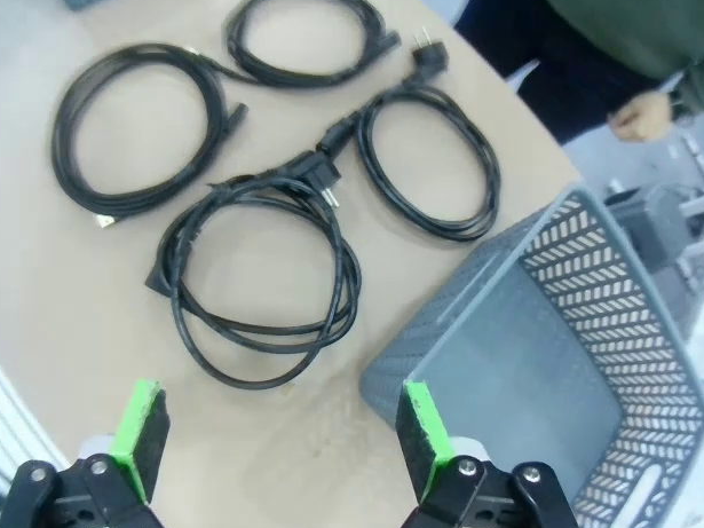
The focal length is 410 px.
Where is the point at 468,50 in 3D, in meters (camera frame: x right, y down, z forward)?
(0.140, -0.257, 0.444)

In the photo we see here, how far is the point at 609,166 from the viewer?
65.60 inches

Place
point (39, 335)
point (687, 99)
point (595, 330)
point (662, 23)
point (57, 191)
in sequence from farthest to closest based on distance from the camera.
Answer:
point (687, 99) → point (662, 23) → point (595, 330) → point (57, 191) → point (39, 335)

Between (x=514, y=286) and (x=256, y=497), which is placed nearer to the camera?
(x=256, y=497)

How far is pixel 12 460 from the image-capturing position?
24.0cm

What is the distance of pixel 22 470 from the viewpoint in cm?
6.7

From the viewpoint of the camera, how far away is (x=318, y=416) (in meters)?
0.32

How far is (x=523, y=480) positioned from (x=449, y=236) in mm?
306

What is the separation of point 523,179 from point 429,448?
393 millimetres

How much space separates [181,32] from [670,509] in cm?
66.3

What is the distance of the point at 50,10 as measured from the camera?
0.32 m

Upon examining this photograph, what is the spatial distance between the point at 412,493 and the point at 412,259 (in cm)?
20.9

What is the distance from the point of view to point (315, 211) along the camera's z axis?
13.62 inches

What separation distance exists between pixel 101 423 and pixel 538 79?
853 mm

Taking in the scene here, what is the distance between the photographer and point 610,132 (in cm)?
173.1

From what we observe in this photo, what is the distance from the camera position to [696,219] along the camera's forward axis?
5.978 feet

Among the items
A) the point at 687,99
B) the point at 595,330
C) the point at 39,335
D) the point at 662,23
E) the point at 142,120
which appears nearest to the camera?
the point at 39,335

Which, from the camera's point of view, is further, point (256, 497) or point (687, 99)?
point (687, 99)

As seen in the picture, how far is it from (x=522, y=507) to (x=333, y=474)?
0.885 feet

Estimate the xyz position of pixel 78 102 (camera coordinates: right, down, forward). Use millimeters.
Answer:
(-255, -154, 311)

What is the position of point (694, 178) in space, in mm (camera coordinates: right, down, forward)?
(2143, -559, 1941)

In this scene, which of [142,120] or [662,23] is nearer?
[142,120]

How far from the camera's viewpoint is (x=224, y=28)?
0.37 metres
